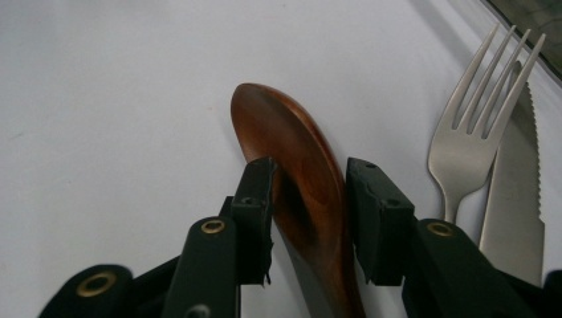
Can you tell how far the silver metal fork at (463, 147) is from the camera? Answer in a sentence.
Along the camera's viewing axis, the silver metal fork at (463, 147) is 11.3 centimetres out.
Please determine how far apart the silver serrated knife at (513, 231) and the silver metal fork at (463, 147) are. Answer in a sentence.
The estimated distance from the silver metal fork at (463, 147) to the silver serrated knife at (513, 231) is 3.4 centimetres.
